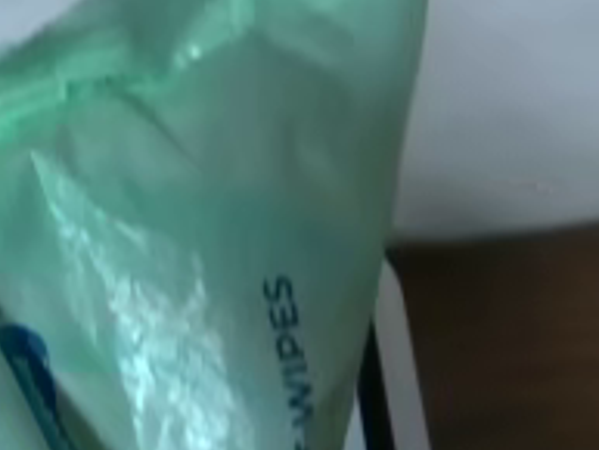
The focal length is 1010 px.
Depth to the point at (519, 72), please. I need it in cm. No need to be exact. Return JSON.
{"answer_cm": 29}
From where this photo was taken, how far away is the point at (553, 212), in cm? No need to be exact. Return JSON.
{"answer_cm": 35}
How far is the point at (585, 85) located from the point at (414, 138), in cm? No need to be exact. Return JSON.
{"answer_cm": 5}
What is the distance between the camera and the point at (414, 138), in cm? No need to be exact. Return JSON.
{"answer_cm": 31}
I need to know if the point at (560, 91) is closer than 20 cm to the camera. Return JSON.
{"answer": false}
So how far away from us is the point at (585, 85) in this picture, in cm? No need to be exact. Return JSON.
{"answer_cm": 30}
